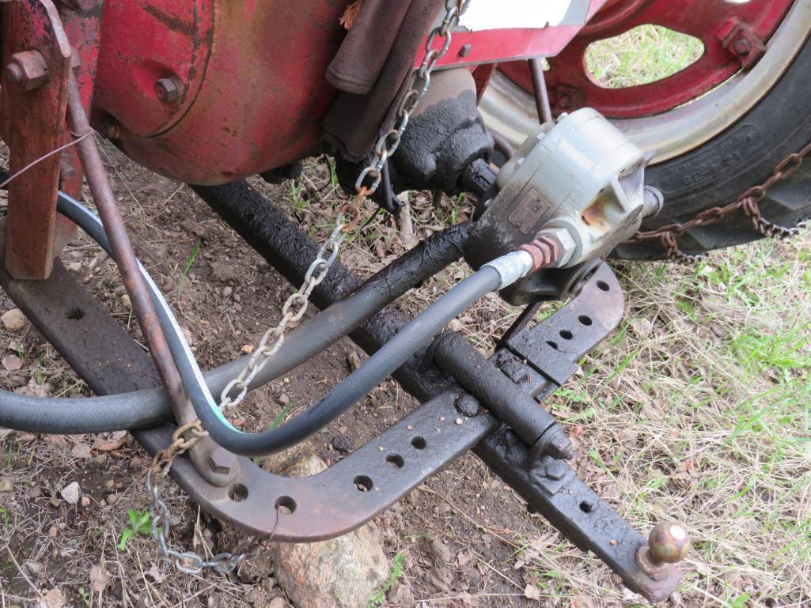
> What depth does the camera see the rusty metal bar at x=135, y=282 at (cm)? Format: JSON
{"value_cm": 113.6}
